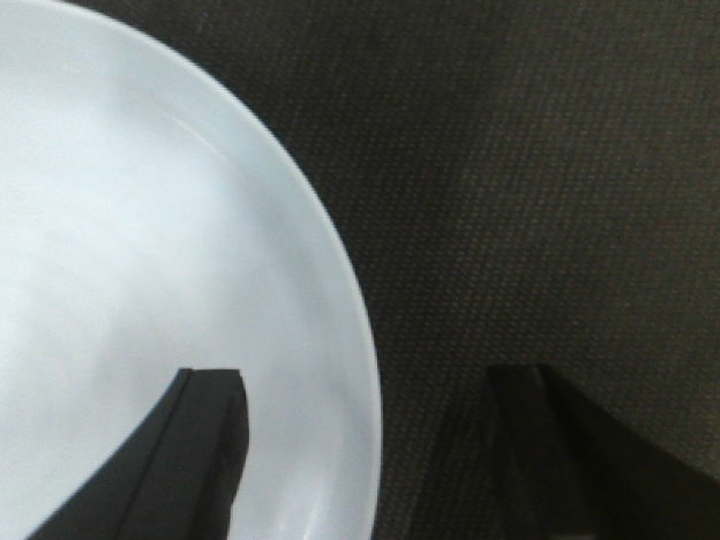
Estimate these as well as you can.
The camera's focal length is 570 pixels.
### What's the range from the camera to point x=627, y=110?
13.7 cm from the camera.

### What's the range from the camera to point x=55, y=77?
12.4 cm from the camera.

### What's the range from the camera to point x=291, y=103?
13.6 cm from the camera.

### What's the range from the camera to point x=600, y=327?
13.5 cm from the camera.

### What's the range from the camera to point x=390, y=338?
13.4 cm from the camera.

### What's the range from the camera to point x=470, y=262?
13.9 cm from the camera.

